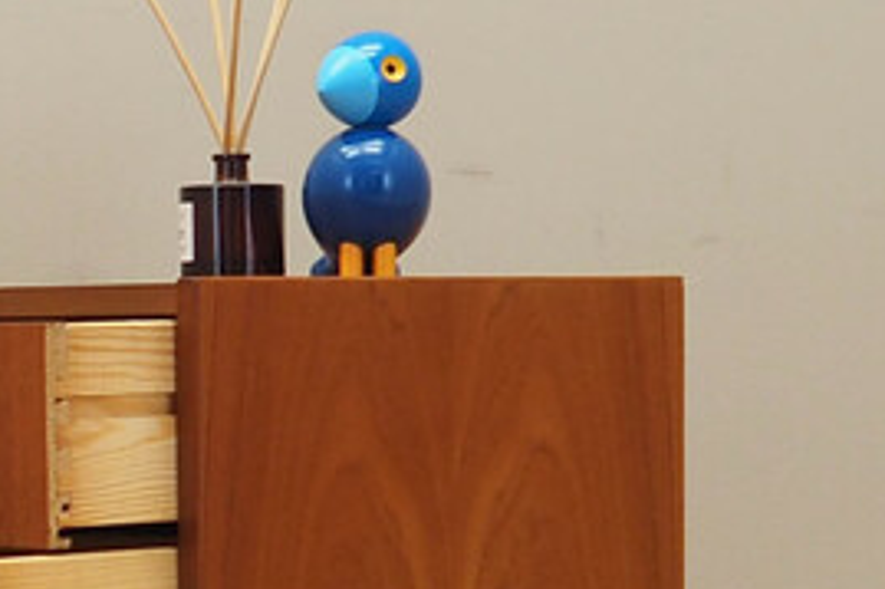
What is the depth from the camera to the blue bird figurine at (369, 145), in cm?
226.2
